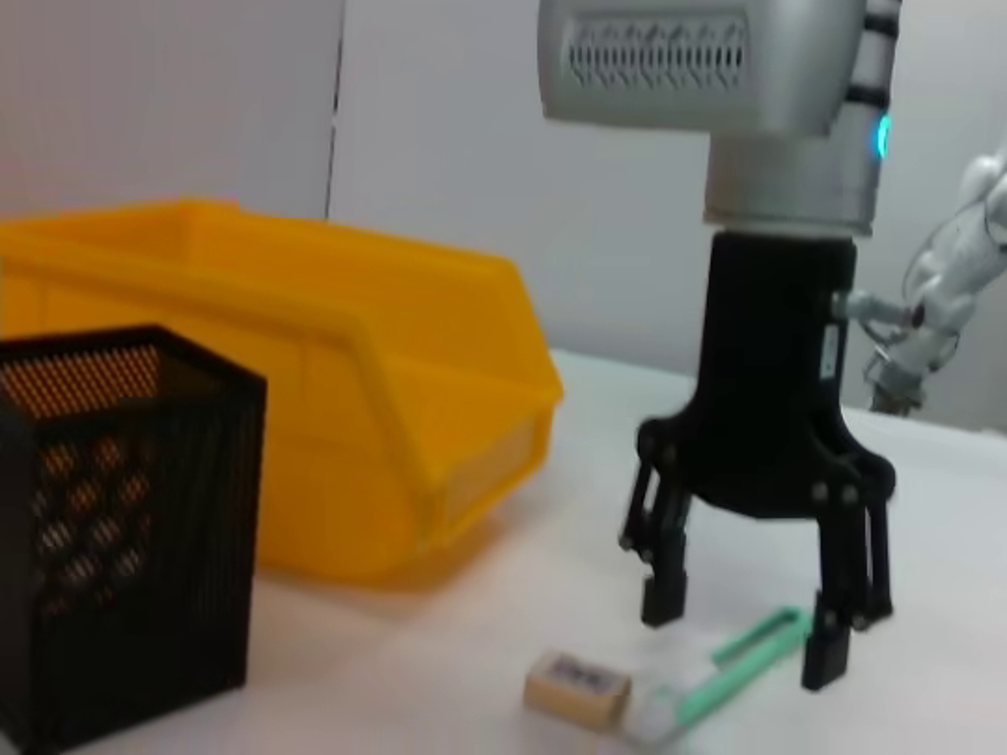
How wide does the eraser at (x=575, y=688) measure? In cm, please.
2.2 cm
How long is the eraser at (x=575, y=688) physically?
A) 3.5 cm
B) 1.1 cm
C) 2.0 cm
A
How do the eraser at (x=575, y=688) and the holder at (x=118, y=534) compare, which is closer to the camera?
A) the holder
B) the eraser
A
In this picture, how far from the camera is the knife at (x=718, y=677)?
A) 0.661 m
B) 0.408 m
B
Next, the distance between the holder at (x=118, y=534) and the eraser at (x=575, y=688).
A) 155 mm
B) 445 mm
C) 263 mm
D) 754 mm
A
